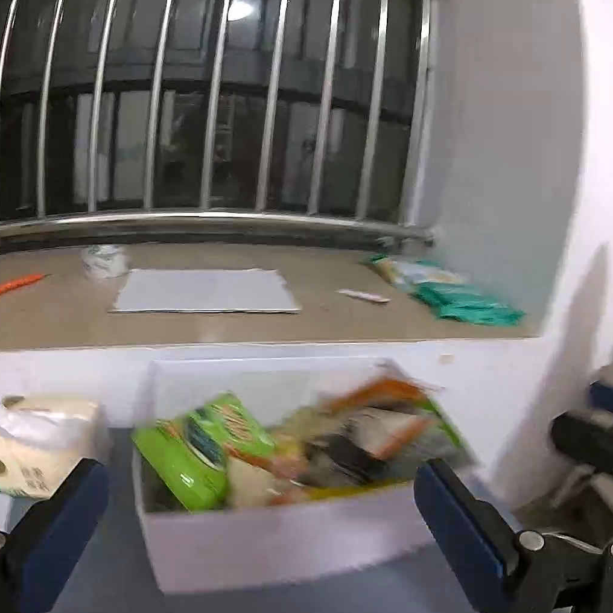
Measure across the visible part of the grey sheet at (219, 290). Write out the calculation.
Actual size: about 27.6 cm
Endpoints: (119, 290), (288, 290)
Size in pixels = 288 - 119 = 169 px
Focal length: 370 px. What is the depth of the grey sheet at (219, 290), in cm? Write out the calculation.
Distance from the camera = focal length * actual size / size in pixels = 370 * 27.6 / 169 = 60.4 cm
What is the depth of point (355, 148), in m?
0.806
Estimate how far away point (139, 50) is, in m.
0.577
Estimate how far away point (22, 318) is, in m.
0.447
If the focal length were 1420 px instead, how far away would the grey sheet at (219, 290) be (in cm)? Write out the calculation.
Distance from the camera = focal length * actual size / size in pixels = 1420 * 27.6 / 169 = 231.9 cm
